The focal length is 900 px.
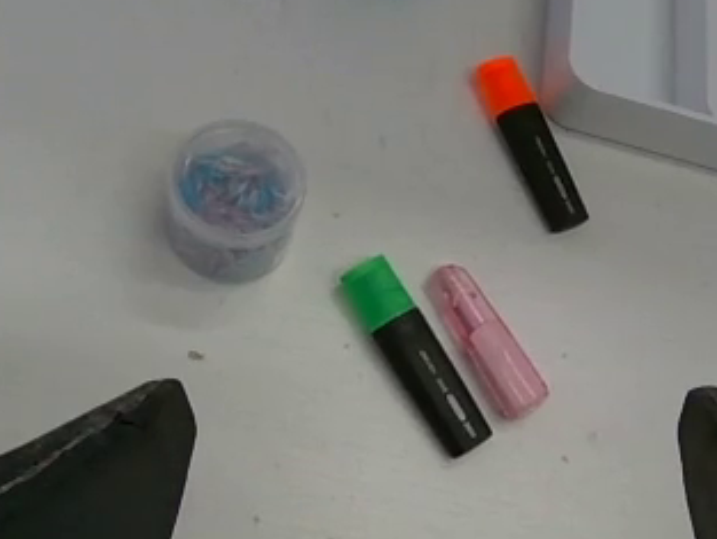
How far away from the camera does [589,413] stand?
17.81 inches

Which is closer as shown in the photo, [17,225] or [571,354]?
[17,225]

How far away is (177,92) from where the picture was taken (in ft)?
1.553

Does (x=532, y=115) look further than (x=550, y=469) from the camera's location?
Yes

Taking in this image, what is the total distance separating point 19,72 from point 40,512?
39.7 cm

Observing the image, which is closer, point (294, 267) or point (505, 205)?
point (294, 267)

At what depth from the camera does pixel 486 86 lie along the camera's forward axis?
50.4cm

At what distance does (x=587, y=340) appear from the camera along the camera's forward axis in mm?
468

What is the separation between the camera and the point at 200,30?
19.29 inches

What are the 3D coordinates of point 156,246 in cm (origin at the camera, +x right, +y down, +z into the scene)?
(-9.4, -1.0, 44.0)

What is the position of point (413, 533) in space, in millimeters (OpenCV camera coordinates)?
(26, 122, 412)

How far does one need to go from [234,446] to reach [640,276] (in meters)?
0.239

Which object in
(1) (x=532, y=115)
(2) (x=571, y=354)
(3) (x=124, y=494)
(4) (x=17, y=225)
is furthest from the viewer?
(1) (x=532, y=115)

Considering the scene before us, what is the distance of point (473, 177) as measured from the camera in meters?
0.491

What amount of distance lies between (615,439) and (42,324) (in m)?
0.280

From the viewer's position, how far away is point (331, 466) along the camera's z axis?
0.417 metres

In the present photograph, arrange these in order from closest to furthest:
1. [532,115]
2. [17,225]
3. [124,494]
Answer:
[124,494], [17,225], [532,115]

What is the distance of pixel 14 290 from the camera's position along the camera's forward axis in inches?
16.51

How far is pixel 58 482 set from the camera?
0.355 ft

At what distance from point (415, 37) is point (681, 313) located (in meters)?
0.217

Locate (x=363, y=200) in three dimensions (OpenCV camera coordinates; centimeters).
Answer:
(0.4, -3.5, 47.2)

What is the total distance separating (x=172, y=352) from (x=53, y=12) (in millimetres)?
188

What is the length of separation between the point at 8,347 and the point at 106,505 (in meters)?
0.311
